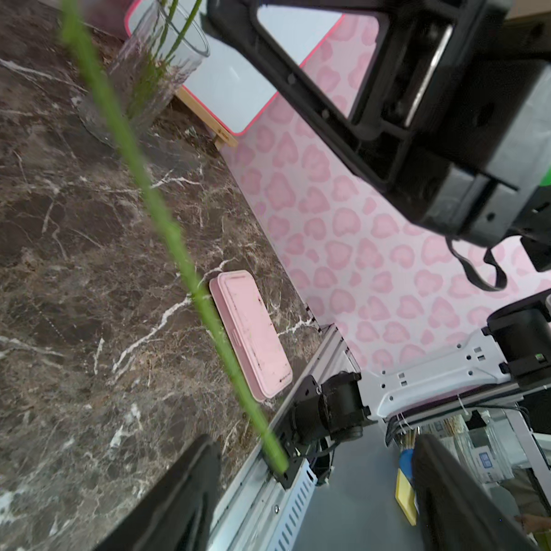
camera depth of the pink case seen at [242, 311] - 50.6 cm
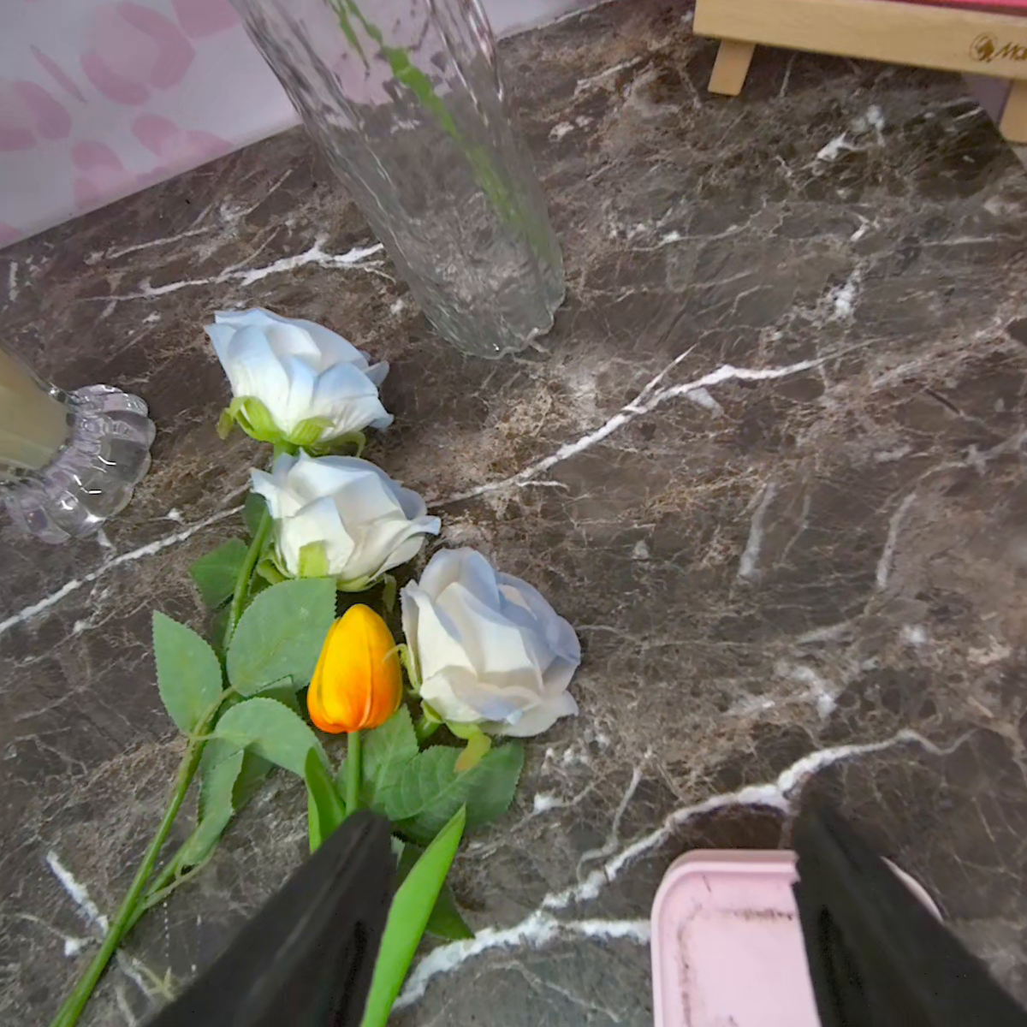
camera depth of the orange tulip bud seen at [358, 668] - 22.2 cm
